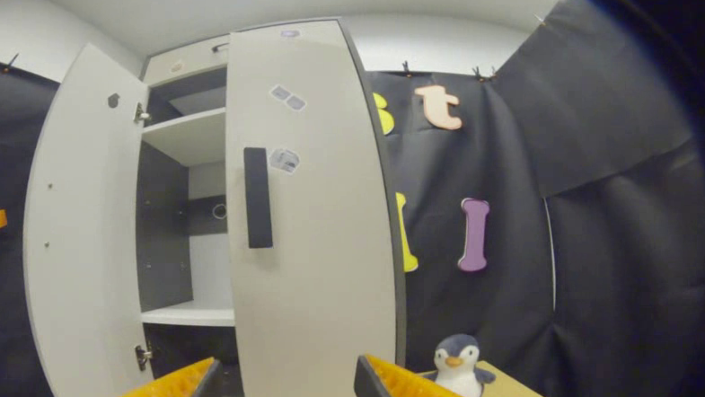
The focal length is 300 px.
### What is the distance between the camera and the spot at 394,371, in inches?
4.6 in

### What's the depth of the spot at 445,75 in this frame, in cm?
121.3 cm

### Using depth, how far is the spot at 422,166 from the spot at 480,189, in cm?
24.6 cm

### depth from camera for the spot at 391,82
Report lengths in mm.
1235 mm

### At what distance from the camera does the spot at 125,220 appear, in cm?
42.0 cm

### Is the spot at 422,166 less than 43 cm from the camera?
no

